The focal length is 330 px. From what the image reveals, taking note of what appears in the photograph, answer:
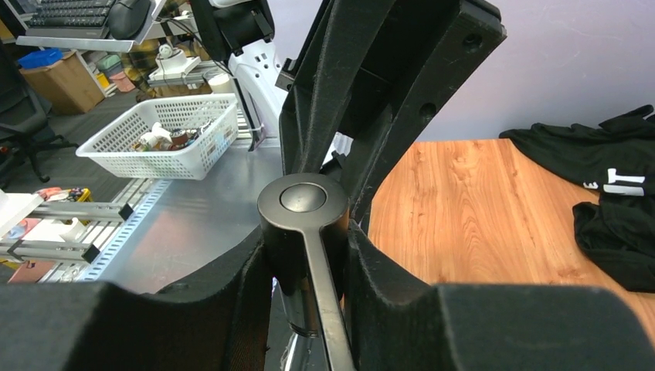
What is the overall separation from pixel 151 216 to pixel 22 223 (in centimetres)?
32.8

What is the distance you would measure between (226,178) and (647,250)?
0.731 m

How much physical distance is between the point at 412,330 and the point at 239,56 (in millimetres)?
456

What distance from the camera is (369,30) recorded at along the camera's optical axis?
0.131 metres

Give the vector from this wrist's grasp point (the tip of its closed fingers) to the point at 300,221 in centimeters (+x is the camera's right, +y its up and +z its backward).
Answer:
(-0.1, 0.8, 4.9)

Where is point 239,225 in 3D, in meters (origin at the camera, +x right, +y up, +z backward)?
(-0.162, -0.080, -0.636)

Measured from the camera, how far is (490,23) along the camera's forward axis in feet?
0.421

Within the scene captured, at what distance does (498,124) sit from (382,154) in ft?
2.208

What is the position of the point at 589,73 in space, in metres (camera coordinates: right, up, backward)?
(0.494, 0.204, -0.612)

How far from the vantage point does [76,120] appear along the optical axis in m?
3.396

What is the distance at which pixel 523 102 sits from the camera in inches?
26.52

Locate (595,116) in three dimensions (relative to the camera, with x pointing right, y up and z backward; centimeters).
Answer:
(54.3, 13.5, -66.0)

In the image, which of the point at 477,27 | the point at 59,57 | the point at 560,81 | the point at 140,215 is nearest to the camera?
the point at 477,27

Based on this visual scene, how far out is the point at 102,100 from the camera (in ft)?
12.193

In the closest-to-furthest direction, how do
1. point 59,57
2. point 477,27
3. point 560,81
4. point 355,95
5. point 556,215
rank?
point 477,27 → point 355,95 → point 556,215 → point 560,81 → point 59,57

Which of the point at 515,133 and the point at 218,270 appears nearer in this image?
the point at 218,270

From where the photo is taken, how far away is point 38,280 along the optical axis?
63.7 centimetres

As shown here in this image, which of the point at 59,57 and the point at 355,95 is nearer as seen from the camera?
the point at 355,95

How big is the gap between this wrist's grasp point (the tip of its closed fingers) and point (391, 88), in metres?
0.079

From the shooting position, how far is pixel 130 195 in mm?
779

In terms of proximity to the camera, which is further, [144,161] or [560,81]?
[144,161]

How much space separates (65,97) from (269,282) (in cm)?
428.7

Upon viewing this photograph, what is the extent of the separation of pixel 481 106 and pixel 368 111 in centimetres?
61.4

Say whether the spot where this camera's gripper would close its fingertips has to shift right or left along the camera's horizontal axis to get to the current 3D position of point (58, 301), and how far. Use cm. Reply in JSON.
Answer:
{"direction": "left", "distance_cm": 2.1}

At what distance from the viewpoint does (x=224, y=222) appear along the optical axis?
0.649 m

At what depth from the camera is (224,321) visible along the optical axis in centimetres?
7.2

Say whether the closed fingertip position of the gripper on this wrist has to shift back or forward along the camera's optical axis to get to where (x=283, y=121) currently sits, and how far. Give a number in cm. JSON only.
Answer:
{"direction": "forward", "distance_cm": 4.2}
